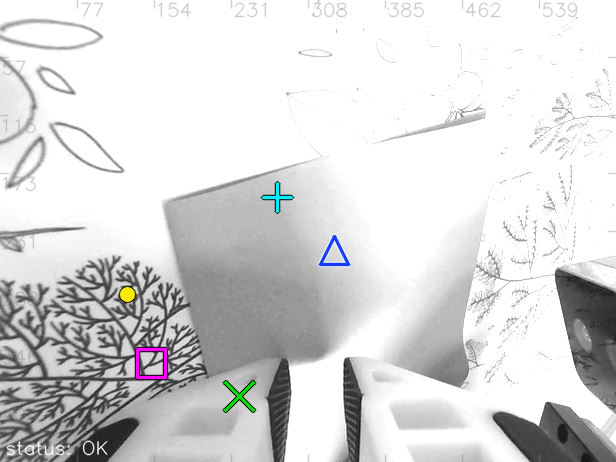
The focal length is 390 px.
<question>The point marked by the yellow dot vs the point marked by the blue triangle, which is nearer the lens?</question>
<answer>The point marked by the yellow dot is nearer the lens.</answer>
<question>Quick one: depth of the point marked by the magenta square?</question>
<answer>Maybe 72 millimetres.</answer>
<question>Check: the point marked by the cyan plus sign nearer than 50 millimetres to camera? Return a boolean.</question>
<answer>False</answer>
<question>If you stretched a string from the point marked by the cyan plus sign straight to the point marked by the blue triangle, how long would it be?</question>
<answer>Close to 22 millimetres.</answer>
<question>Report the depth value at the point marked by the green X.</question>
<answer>Estimated at 70 millimetres.</answer>
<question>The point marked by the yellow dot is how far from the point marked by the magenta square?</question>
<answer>Approximately 15 millimetres.</answer>
